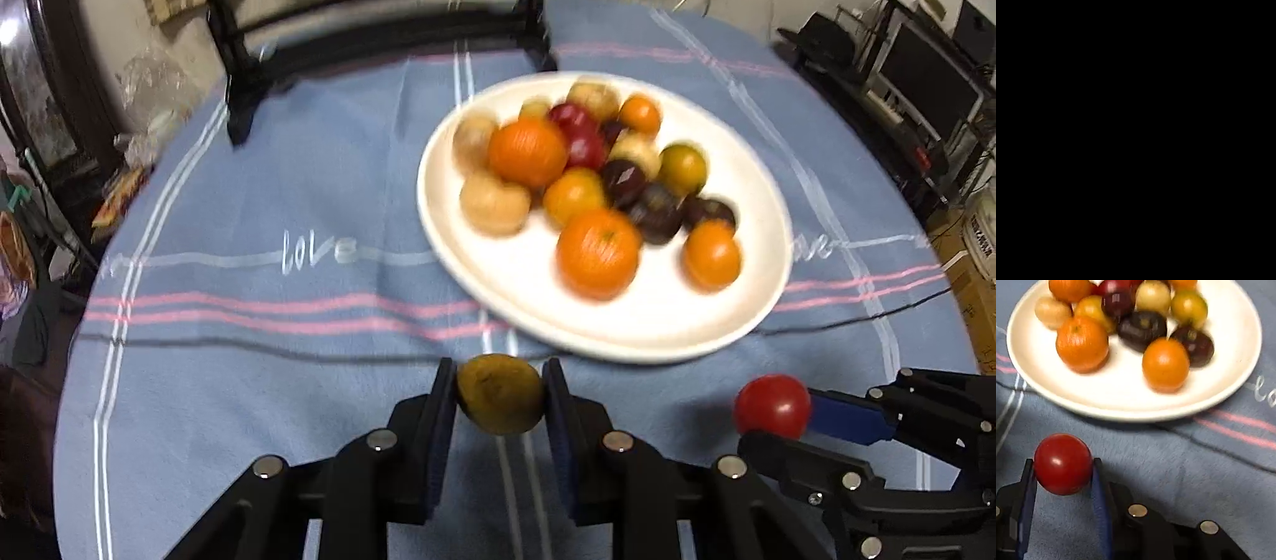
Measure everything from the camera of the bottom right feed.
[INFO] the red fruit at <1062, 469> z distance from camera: 10.3 centimeters
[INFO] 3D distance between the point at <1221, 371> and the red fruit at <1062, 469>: 15.7 centimeters
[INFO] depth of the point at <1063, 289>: 19.8 centimeters
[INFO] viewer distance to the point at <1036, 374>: 18.8 centimeters
